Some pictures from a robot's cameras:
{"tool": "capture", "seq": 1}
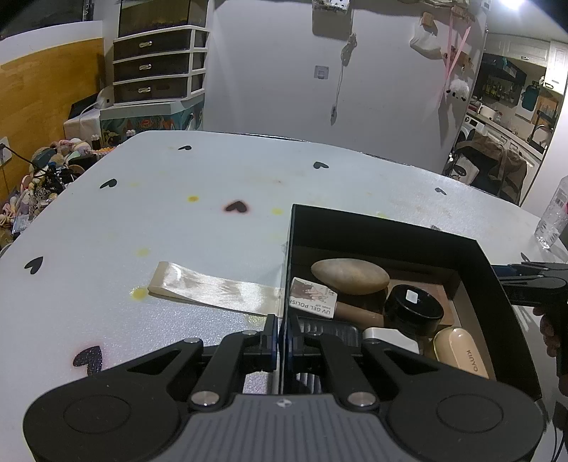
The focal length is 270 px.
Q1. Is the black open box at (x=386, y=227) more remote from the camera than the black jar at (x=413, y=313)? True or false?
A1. True

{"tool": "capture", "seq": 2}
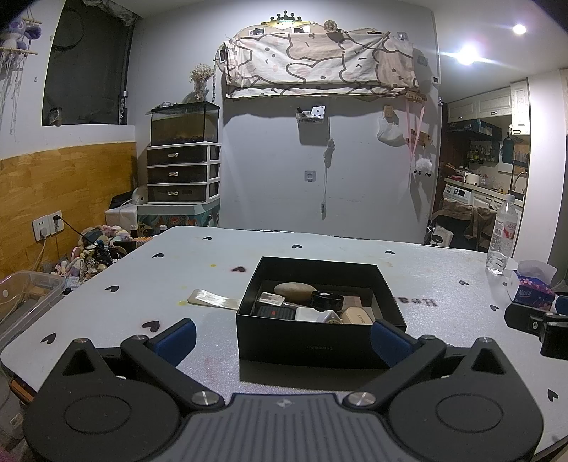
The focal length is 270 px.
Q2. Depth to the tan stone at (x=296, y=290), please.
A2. About 40.6 cm

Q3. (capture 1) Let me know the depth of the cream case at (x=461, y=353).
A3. About 16.0 cm

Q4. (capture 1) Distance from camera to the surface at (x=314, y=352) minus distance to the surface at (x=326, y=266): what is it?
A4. About -12.2 cm

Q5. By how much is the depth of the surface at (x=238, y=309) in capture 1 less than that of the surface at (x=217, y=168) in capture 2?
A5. 103.8 cm

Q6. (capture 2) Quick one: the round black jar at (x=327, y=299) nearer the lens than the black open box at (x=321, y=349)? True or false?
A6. False

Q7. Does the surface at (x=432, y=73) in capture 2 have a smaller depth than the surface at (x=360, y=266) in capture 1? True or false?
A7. False

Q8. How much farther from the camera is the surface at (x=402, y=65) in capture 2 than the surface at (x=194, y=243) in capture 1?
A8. 65.9 cm

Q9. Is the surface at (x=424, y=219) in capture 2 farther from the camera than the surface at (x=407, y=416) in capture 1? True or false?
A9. True

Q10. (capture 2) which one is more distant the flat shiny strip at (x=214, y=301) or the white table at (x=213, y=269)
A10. The white table

